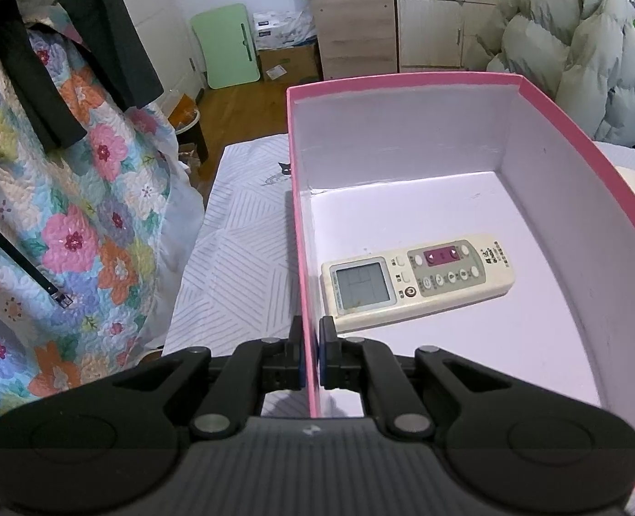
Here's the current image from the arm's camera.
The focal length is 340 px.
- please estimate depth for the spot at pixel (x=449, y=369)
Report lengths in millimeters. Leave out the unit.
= 85
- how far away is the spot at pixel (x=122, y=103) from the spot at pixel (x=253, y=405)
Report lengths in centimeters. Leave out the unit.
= 102.0
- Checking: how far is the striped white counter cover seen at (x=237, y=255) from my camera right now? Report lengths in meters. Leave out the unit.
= 0.279
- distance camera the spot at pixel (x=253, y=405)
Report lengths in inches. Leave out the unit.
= 2.9
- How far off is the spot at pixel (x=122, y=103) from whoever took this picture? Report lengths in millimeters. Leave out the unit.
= 792
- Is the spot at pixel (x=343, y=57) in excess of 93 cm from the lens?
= yep
